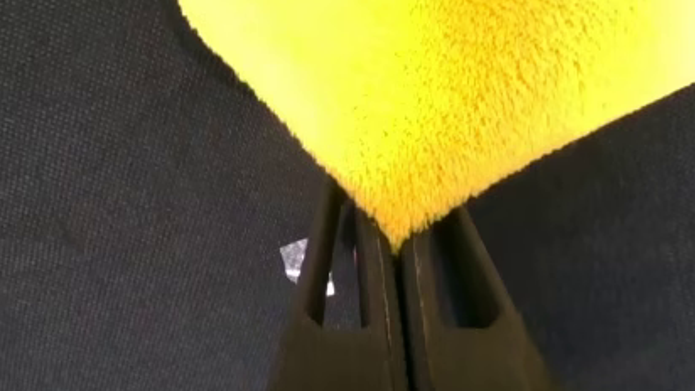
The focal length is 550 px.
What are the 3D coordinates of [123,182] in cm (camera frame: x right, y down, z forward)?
(-7.8, -0.4, 18.7)

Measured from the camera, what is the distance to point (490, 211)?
0.202m

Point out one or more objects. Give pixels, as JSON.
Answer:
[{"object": "plush yellow towel", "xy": [510, 27]}]

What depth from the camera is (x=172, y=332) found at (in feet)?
0.693

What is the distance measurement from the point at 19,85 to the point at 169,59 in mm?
50

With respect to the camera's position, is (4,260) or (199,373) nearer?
(4,260)

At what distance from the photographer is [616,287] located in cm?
21.9

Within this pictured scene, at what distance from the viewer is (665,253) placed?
215mm

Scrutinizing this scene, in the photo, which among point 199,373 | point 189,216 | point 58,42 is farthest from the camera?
point 199,373

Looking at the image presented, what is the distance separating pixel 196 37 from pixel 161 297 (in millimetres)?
98

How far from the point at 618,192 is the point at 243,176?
0.137 meters

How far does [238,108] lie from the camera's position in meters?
0.181

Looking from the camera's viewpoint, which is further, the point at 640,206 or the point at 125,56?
the point at 640,206

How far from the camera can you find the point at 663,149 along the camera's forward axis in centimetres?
19.8

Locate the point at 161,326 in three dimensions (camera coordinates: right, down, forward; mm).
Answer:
(-72, 50, 210)

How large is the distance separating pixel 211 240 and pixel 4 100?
83mm

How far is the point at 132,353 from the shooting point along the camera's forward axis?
8.39 inches

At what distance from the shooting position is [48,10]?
0.540 feet
